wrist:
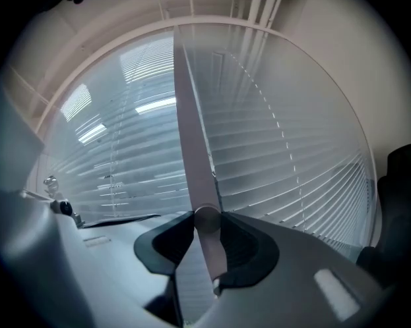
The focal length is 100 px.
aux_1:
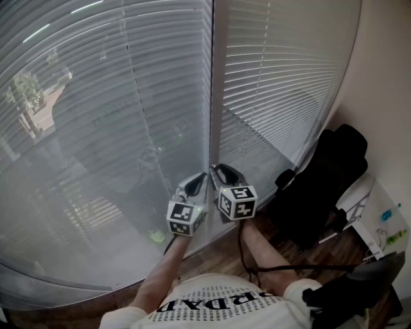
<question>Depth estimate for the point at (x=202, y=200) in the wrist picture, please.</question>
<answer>~10.9 centimetres.</answer>
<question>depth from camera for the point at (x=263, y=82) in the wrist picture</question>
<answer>~20.0 centimetres.</answer>
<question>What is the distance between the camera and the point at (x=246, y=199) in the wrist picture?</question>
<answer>~14.0 centimetres.</answer>
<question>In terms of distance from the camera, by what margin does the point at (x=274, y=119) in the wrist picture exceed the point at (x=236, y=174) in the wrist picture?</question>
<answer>~2.5 centimetres.</answer>
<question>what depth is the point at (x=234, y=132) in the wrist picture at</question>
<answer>~16.4 centimetres.</answer>
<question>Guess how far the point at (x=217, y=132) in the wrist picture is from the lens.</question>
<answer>~16.3 centimetres.</answer>
